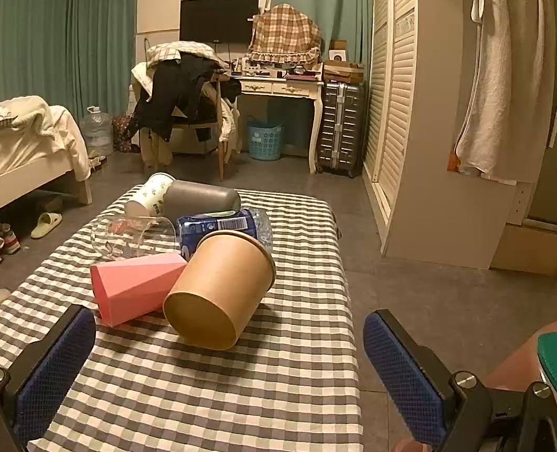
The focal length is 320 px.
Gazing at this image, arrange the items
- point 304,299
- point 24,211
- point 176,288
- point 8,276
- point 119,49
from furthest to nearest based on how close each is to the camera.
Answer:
point 119,49 > point 24,211 > point 8,276 > point 304,299 > point 176,288

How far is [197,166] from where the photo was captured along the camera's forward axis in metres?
2.38

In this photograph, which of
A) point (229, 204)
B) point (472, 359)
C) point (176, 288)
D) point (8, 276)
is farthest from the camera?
point (8, 276)

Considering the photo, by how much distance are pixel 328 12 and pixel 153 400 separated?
2.89m

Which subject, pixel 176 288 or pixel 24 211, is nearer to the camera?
pixel 176 288

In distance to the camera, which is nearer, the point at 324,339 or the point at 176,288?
the point at 176,288

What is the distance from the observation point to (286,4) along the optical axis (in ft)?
7.49

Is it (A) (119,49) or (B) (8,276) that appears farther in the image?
(A) (119,49)

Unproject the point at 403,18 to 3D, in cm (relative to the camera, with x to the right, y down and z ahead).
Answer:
(75.3, -114.5, 144.5)

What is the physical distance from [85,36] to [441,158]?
3.67 m

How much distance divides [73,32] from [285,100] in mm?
2611

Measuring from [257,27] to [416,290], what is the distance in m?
2.33

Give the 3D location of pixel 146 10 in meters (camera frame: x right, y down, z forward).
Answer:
(-1.242, -2.168, 2.499)

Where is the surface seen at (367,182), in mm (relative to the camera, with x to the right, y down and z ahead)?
(640, -304, 2230)

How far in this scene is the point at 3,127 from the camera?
947mm

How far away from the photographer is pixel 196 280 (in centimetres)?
26.5

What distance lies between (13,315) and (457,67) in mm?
1491

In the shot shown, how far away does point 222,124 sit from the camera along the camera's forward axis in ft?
6.48

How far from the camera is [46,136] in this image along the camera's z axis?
122.3 centimetres

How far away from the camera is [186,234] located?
0.36 meters

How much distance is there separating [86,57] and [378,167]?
3.24m

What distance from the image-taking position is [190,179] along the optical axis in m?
2.15

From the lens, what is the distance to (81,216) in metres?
1.53
